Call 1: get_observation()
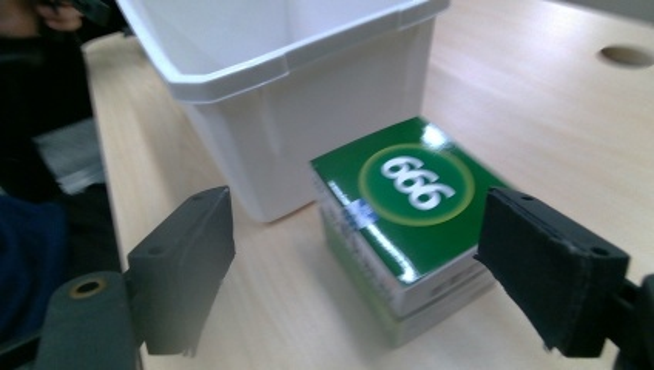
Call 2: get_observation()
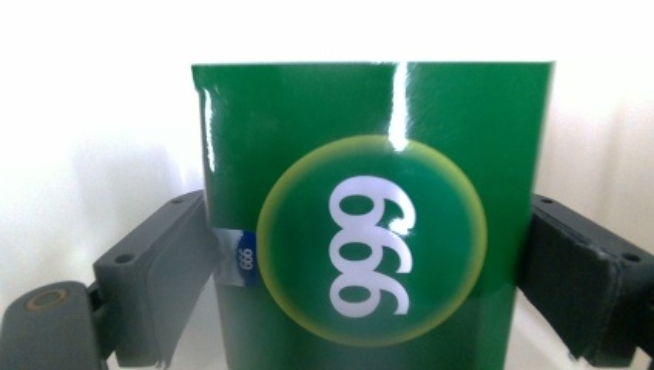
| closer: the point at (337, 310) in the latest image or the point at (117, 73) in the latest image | the point at (337, 310) in the latest image |
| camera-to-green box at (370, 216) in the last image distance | 7.3 centimetres |
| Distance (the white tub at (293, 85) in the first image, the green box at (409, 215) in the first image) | 9.5 centimetres |
